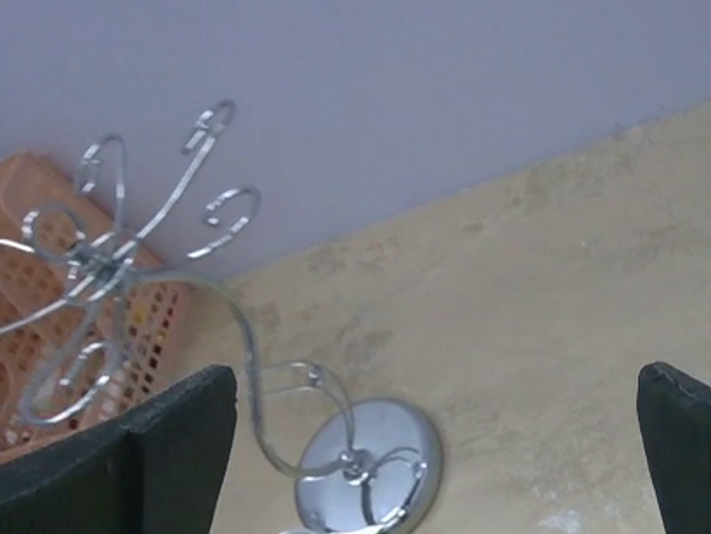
> Estimate the real-world distance between point (382, 524) and point (45, 240).
19.3 inches.
> camera to point (689, 127) distance pls
26.6 inches.
> How far from the camera would you say point (45, 240) is?
31.2 inches.
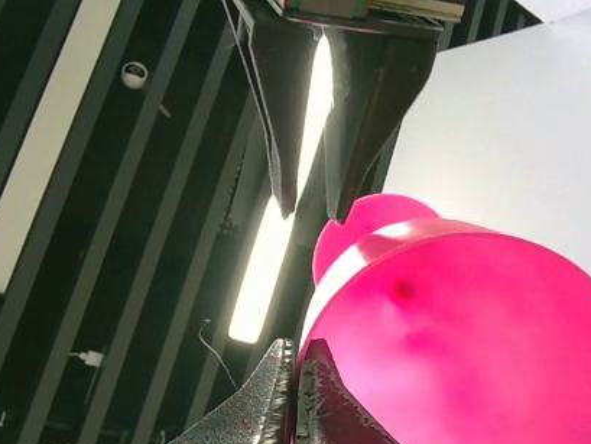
> Estimate the real-world distance between point (366, 418) and point (88, 91).
66.0 inches.
> camera to point (88, 91) distance pls
63.5 inches.
> How far from the camera would you say point (366, 418) is?
3.6 inches.
